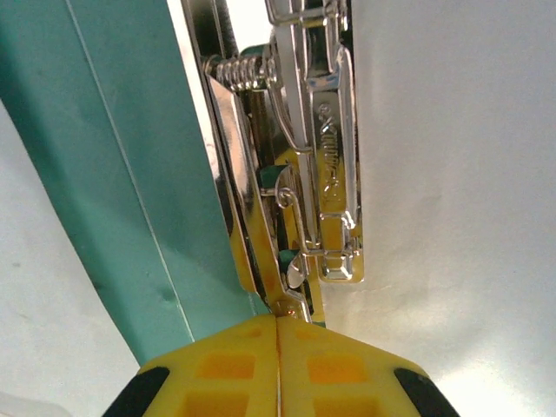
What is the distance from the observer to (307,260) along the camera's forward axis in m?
0.082

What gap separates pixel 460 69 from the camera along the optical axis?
0.063 m

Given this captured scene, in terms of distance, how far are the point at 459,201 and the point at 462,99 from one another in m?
0.022

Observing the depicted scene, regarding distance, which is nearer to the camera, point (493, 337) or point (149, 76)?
point (149, 76)

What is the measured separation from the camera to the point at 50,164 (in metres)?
0.076

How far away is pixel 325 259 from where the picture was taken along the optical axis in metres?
0.081

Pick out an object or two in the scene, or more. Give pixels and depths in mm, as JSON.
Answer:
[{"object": "folder", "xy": [122, 174], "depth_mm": 76}]

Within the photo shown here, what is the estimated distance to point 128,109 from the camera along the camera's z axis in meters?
0.070

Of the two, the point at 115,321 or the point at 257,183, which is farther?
the point at 115,321

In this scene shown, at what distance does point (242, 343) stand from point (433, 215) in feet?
0.165

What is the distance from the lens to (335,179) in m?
0.070

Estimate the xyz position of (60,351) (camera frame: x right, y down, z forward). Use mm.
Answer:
(-66, 44, 104)

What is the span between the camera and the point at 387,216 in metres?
0.076

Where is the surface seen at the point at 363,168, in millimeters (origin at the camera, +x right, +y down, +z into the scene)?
(18, -9, 72)

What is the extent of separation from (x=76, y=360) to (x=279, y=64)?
0.105 meters

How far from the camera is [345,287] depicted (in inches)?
3.36
